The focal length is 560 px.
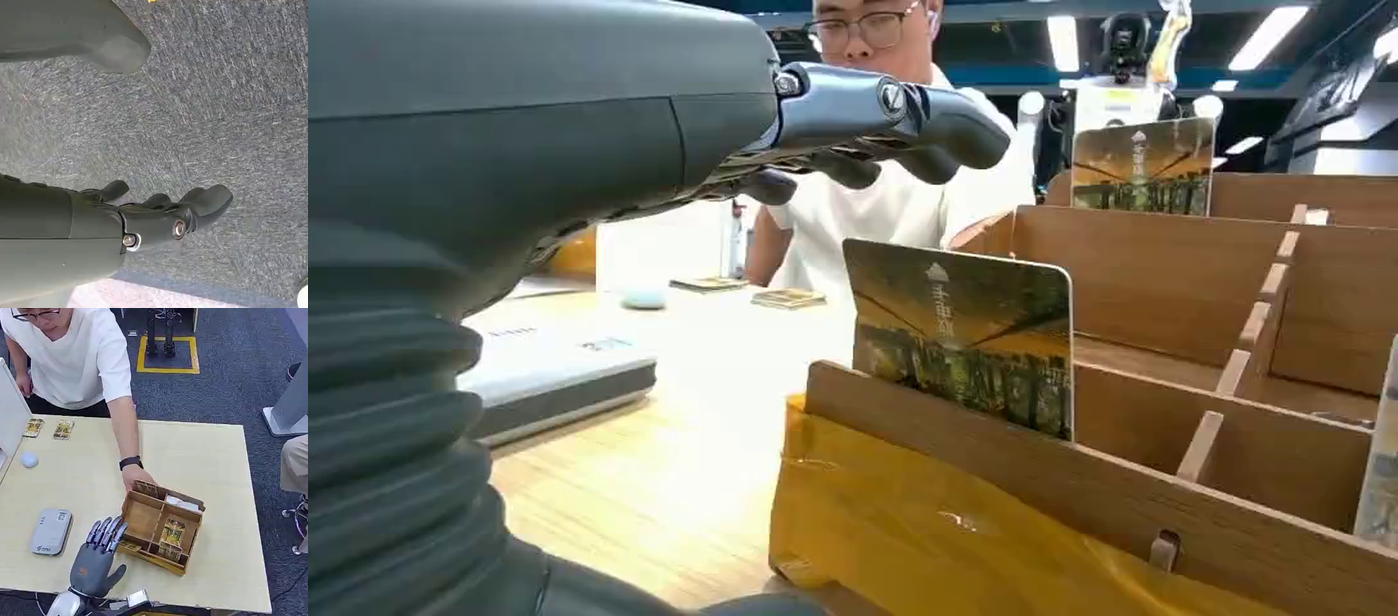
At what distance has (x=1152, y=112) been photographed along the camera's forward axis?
1.75 metres

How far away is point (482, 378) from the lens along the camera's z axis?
0.768ft
